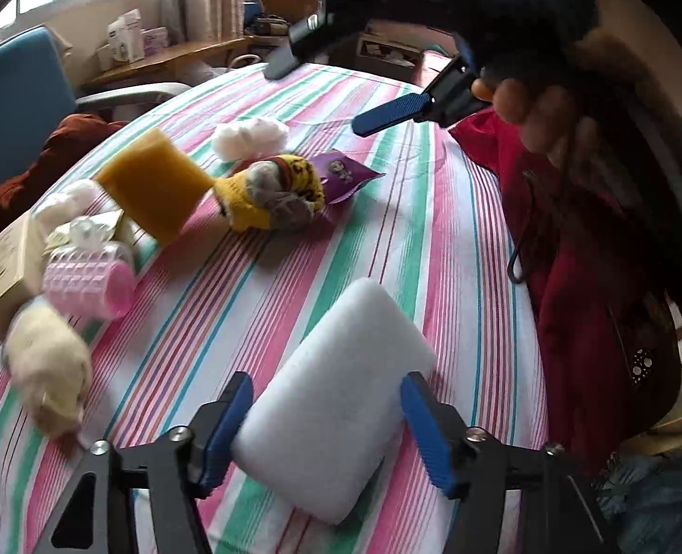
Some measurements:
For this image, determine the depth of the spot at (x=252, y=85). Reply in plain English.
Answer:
41.4 centimeters.
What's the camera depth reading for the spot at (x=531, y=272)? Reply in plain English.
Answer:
Depth: 19.0 centimeters.
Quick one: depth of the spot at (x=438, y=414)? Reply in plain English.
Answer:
Its depth is about 8.4 centimeters.
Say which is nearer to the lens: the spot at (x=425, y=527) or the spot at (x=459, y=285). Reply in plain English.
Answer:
It looks like the spot at (x=425, y=527) is nearer.
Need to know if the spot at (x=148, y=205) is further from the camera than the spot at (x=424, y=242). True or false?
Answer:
False.
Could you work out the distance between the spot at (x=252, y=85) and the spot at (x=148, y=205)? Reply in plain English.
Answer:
It's about 39.8 centimeters.
